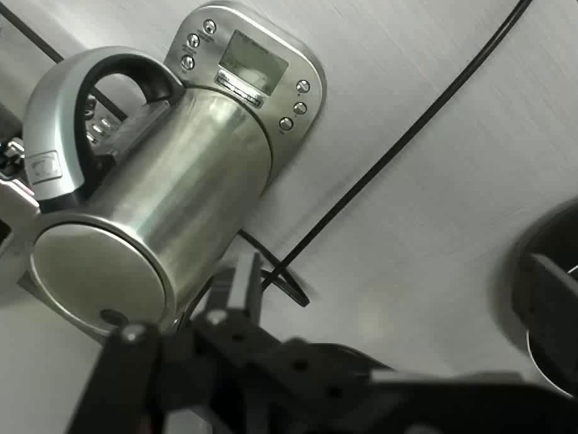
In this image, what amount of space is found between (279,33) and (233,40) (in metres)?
0.047

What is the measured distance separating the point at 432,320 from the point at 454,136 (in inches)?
10.65

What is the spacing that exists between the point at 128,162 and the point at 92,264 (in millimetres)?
89

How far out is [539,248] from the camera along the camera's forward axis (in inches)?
19.46

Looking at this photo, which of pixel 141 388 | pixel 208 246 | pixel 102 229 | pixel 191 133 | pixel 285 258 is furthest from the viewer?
pixel 285 258

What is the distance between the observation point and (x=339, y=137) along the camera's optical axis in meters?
0.520

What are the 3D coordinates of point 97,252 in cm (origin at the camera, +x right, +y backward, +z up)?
(-14.0, -34.3, -2.6)

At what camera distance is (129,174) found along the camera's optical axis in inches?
14.65

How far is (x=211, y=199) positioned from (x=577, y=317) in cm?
32.5

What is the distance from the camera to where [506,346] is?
630mm

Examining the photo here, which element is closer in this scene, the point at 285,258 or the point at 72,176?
the point at 72,176

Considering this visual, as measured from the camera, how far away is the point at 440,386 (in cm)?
9.5

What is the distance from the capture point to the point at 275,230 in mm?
614

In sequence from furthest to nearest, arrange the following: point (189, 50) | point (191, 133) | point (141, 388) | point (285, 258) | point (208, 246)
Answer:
point (285, 258) → point (189, 50) → point (191, 133) → point (208, 246) → point (141, 388)

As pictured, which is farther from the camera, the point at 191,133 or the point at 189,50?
the point at 189,50

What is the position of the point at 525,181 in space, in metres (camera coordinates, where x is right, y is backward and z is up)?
(0.256, -0.495, 0.038)

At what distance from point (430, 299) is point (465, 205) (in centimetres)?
15.0

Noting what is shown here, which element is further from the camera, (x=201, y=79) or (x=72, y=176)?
(x=201, y=79)

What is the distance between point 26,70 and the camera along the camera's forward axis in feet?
1.694

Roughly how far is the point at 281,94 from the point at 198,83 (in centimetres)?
9.1

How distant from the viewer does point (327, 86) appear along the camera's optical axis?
1.607 ft

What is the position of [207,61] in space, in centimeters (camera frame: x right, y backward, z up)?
(-8.5, -48.8, 16.2)

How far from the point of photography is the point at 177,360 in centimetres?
10.9
